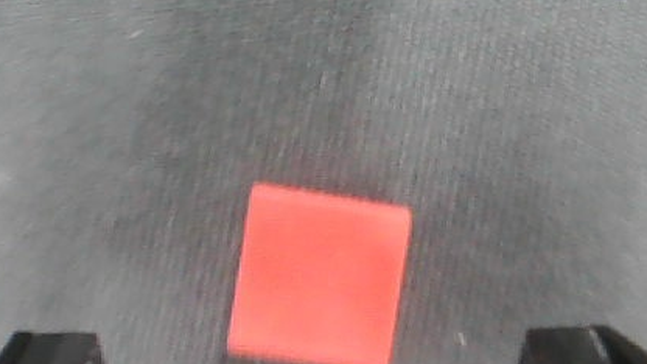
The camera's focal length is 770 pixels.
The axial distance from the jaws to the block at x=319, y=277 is 1.6 inches.
